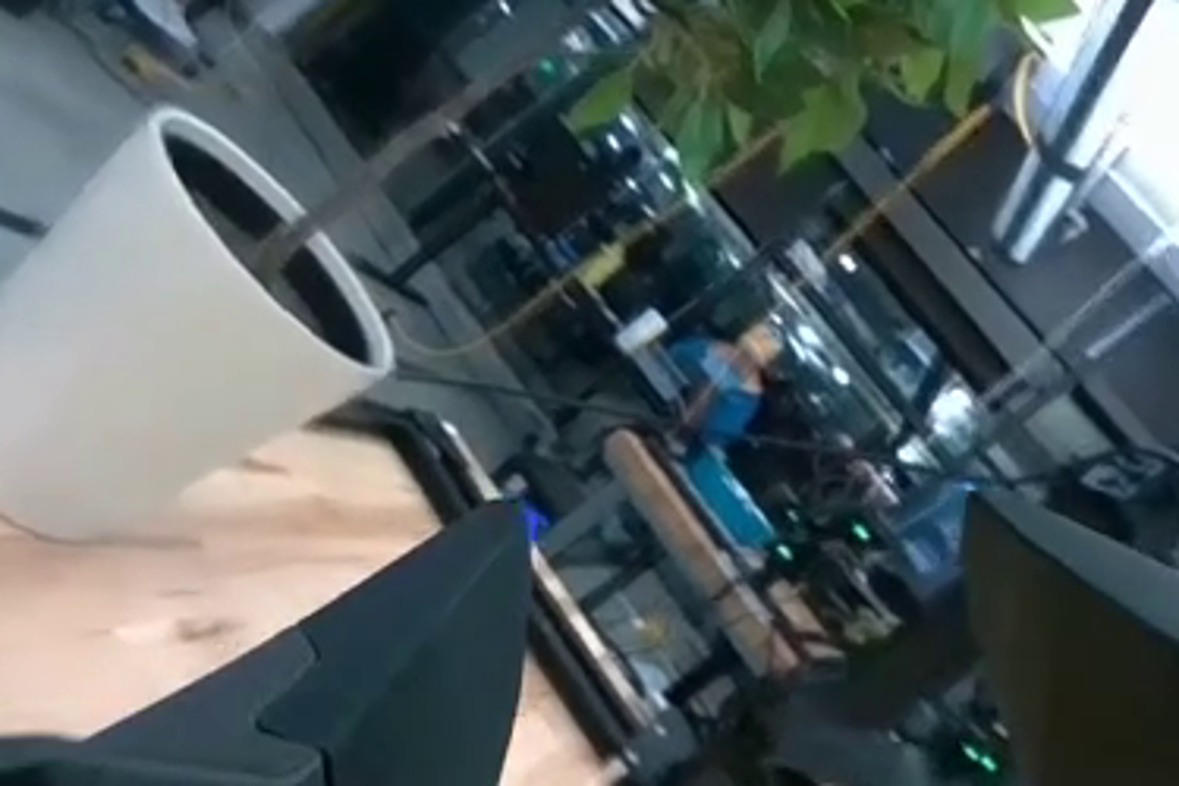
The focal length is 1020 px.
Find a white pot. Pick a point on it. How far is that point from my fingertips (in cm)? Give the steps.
Where the fingertips would meet: pixel (742, 541), depth ≈ 11.0 cm
White pot: pixel (124, 369), depth ≈ 36.5 cm
Ahead = object depth - fingertip depth = 36.5 - 11.0 = 25.5 cm
Right of the fingertips ≈ -19.9 cm
Down from the fingertips ≈ -1.7 cm
Distance = √(ahead² + right² + down²) = √(25.5² + (-19.9)² + (-1.7)²) = 32.4 cm
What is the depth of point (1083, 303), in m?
4.706
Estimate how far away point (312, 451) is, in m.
0.680
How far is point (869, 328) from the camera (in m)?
4.732
